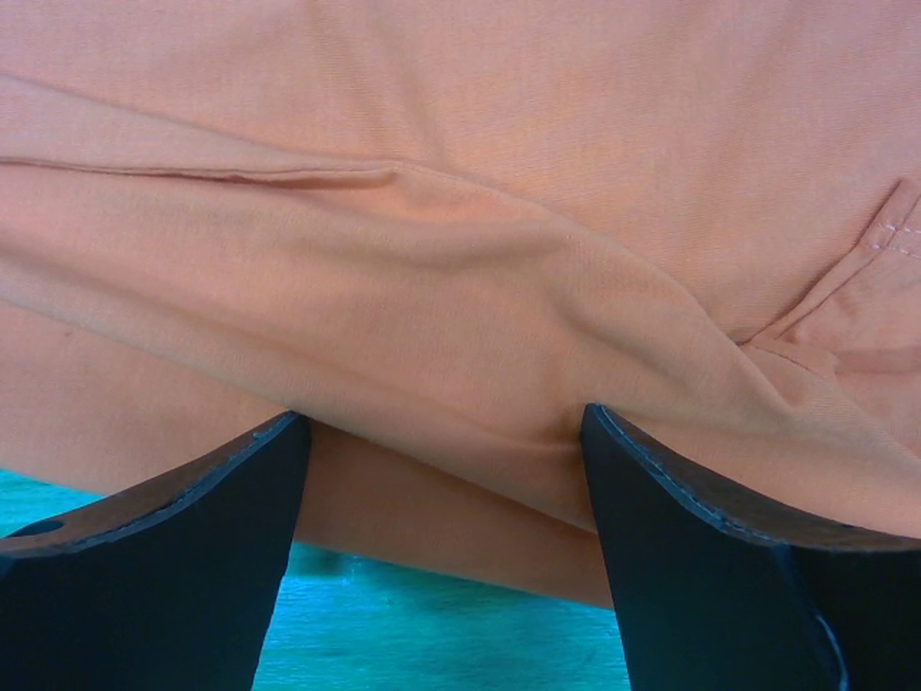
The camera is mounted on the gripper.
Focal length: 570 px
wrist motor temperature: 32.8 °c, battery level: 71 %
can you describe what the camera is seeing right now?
a piece of orange-peach fabric with folds and some stitched seams fills most of the view, lying on a bright teal surface. two dark gripper fingers reach in from the bottom, with their tips over the cloth.
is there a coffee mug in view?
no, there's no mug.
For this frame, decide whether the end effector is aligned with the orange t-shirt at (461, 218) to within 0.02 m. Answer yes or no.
no
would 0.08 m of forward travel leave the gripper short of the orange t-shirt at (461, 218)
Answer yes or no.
no
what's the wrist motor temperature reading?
the wrist motor is at 32.8 °c.
